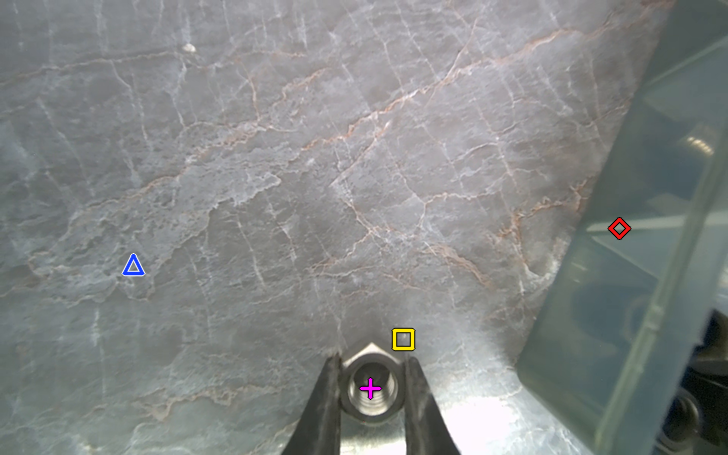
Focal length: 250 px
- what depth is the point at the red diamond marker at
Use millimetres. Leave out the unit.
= 88
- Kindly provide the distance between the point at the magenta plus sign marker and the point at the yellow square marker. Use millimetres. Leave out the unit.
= 21
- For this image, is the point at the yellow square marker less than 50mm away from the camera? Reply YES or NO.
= NO
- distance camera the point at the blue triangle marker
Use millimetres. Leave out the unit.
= 98
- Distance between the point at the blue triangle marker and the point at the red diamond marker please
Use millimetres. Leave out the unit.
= 179
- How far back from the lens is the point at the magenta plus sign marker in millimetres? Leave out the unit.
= 98
